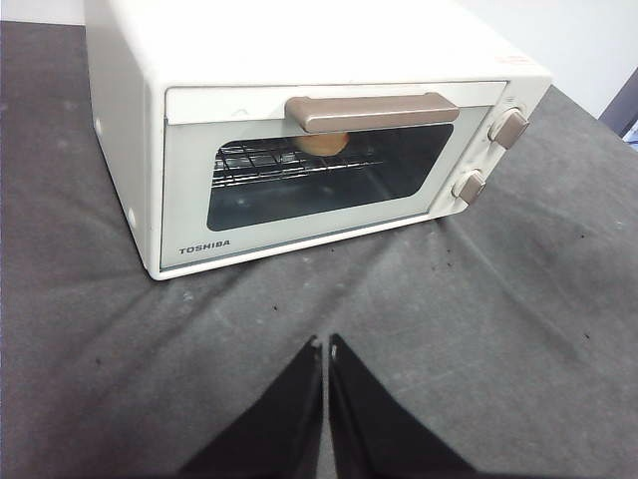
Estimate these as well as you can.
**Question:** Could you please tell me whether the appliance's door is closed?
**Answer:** Yes, the door is closed.

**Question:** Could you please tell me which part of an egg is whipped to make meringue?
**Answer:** The egg white

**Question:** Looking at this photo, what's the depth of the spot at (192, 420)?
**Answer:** 320 mm

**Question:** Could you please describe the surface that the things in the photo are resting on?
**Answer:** They are resting on a dark grey, slightly wrinkled surface.

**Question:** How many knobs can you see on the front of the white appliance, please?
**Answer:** There are two knobs.

